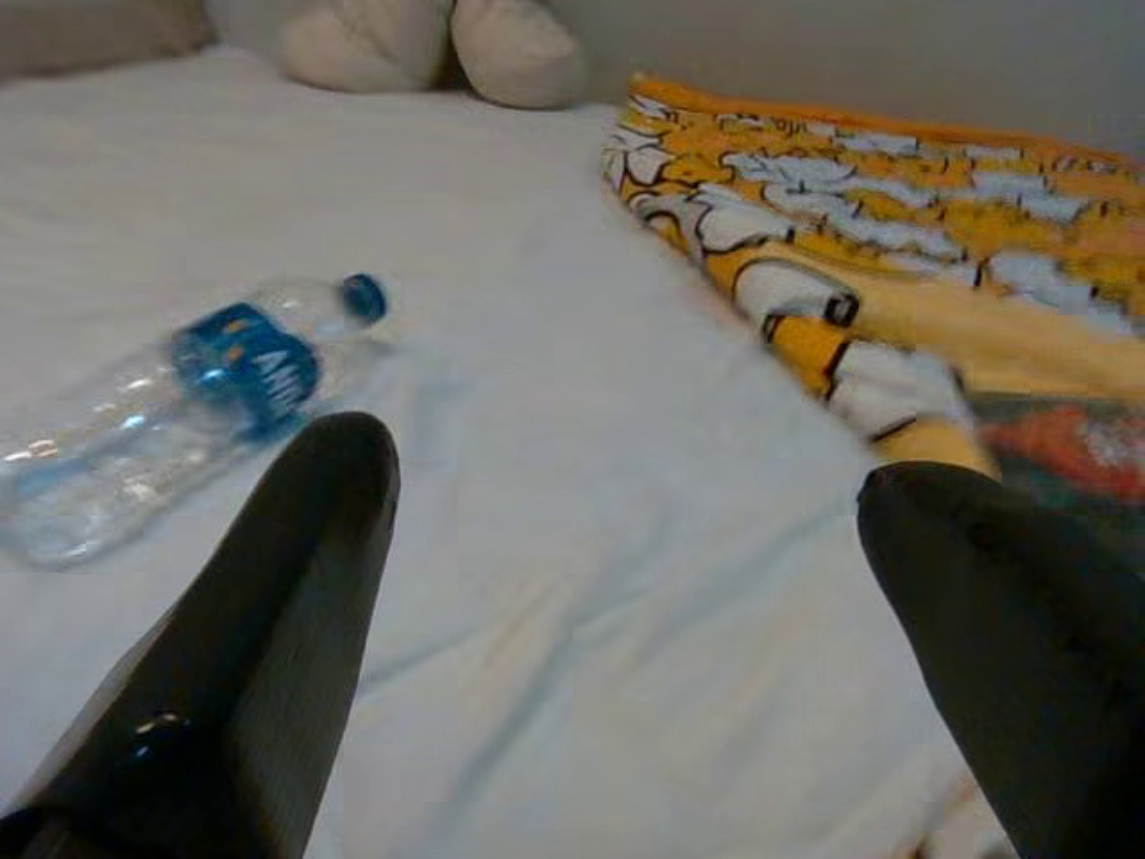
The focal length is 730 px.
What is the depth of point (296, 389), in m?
0.355
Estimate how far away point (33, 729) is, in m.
0.243
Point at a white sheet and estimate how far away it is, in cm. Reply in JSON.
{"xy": [637, 654], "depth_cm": 27.2}
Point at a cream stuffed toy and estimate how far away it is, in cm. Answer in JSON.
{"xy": [351, 45], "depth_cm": 105.4}
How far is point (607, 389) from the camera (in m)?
0.425
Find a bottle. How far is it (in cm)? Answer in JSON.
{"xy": [104, 457], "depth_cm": 33.1}
